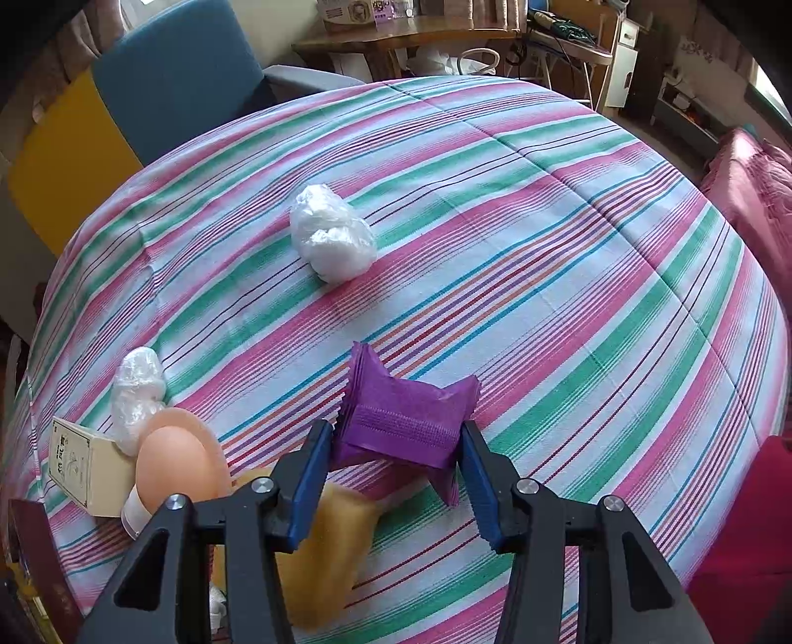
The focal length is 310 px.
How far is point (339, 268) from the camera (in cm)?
16.0
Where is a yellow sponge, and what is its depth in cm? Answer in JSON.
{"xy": [327, 540], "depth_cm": 9.7}
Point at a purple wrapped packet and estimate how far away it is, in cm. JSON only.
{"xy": [401, 421], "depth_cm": 10.9}
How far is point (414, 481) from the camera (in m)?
0.13
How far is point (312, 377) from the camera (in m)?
0.16
